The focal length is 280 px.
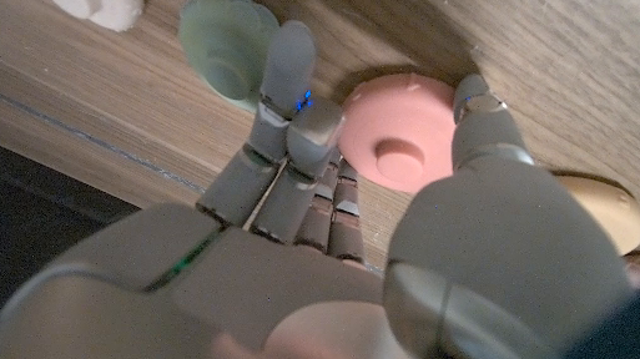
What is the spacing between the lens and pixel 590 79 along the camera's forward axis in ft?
0.355

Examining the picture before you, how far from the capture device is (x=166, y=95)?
224 mm

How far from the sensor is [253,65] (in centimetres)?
14.0

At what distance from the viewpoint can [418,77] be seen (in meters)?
0.126

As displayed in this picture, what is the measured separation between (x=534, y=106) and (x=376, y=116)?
0.244ft

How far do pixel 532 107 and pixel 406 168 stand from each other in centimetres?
6.4

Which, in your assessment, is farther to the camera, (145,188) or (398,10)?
(145,188)

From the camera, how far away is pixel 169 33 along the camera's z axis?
0.558 feet

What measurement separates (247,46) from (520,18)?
0.115 m

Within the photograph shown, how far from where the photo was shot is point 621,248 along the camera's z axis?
159 millimetres

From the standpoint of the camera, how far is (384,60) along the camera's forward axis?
0.132 metres

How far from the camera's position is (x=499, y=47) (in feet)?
0.367

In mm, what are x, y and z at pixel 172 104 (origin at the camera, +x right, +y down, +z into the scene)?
(-117, -56, 231)

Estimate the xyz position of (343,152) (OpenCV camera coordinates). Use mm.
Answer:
(14, -14, 160)

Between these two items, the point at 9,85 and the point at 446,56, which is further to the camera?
the point at 9,85

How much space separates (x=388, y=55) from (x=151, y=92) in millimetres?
192

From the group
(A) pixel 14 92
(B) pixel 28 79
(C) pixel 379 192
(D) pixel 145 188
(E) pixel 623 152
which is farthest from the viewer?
(D) pixel 145 188
